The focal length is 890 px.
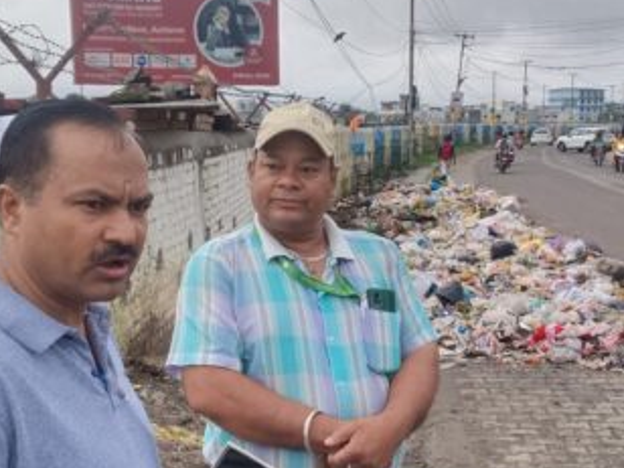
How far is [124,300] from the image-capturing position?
657 centimetres

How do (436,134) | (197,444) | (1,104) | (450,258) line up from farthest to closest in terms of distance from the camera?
(436,134), (450,258), (1,104), (197,444)

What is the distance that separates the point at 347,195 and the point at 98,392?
21755 millimetres

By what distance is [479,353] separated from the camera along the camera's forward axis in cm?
837

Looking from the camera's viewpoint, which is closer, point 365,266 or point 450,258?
point 365,266

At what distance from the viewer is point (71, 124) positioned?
57.5 inches

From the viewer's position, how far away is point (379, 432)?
214cm

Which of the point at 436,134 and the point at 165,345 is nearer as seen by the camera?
the point at 165,345

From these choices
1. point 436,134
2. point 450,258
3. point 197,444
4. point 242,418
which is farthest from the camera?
point 436,134

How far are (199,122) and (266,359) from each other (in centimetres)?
822

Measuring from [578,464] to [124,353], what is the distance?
3308mm

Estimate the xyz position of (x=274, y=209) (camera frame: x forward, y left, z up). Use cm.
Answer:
(237, 10, 6)

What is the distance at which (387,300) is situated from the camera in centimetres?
238

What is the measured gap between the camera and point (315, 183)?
2383mm

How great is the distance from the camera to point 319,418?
2118 millimetres

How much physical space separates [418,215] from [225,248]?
14.7 metres

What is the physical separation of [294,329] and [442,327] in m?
6.94

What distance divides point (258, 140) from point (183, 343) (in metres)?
0.60

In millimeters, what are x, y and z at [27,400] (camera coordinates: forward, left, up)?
(1294, 419, -245)

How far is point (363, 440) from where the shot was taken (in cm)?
210

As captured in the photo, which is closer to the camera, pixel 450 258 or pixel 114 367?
pixel 114 367

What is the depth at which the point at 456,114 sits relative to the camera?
7684 centimetres

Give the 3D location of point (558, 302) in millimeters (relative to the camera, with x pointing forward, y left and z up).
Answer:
(9412, -2594, -729)
